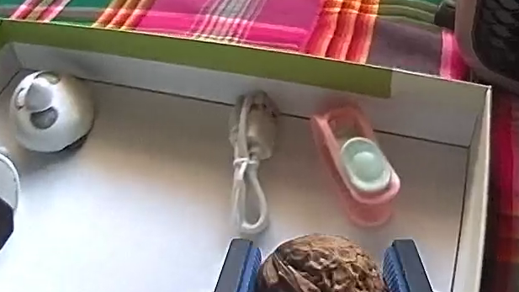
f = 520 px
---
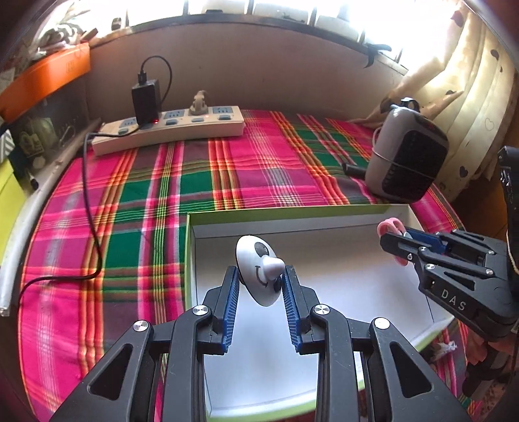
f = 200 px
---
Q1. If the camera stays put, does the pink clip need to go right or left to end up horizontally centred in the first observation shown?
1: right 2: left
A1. 2

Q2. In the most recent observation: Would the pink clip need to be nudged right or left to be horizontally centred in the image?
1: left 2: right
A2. 1

